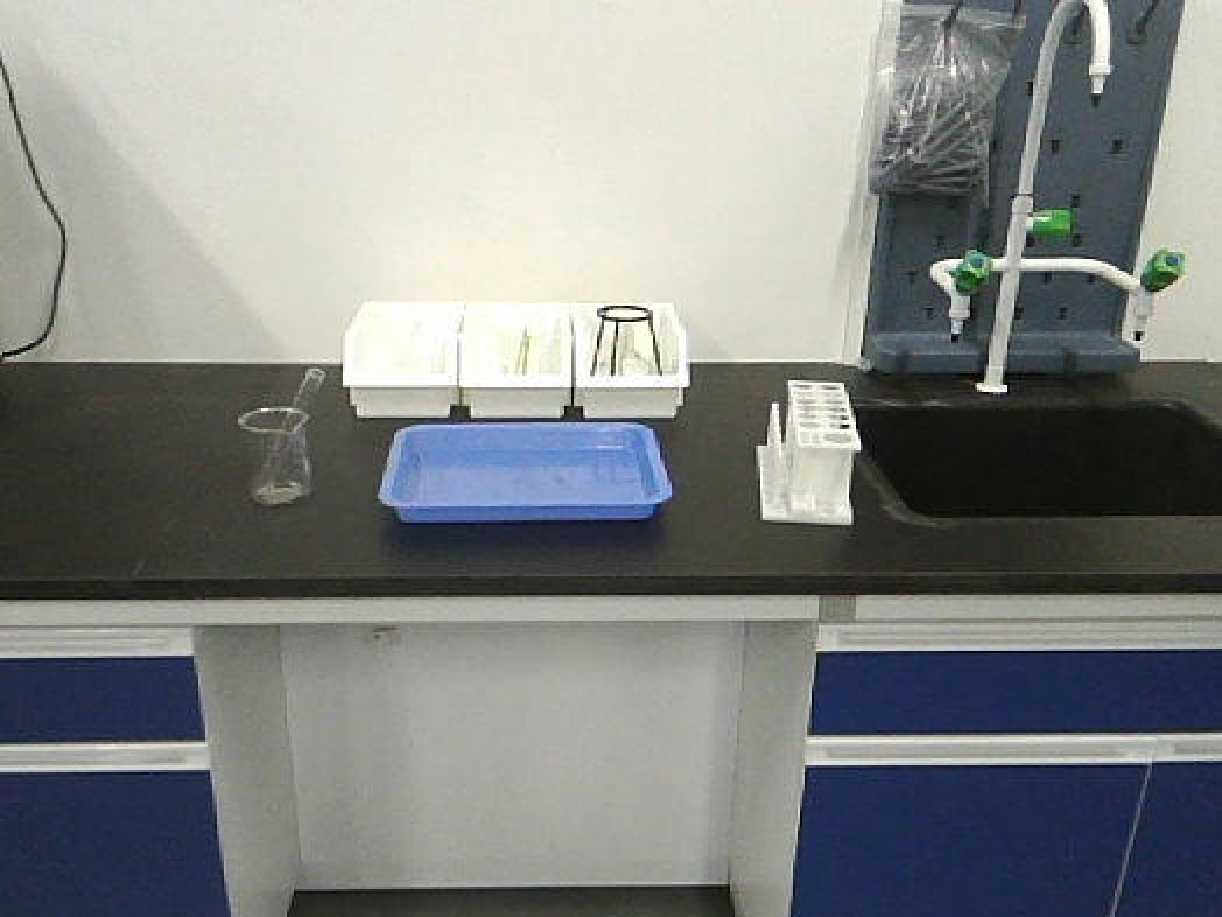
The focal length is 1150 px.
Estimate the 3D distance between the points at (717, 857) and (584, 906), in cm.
23.8
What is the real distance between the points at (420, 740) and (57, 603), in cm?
62.3
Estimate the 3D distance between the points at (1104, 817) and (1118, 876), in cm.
9.3
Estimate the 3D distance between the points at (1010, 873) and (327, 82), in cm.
143.6
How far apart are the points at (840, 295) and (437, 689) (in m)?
0.872
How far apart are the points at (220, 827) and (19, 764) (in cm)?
23.8
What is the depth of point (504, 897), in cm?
185.0
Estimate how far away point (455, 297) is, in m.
1.773
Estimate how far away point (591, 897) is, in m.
1.873
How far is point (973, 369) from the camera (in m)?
1.719
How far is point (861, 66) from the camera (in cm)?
167.9
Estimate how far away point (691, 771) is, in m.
1.735
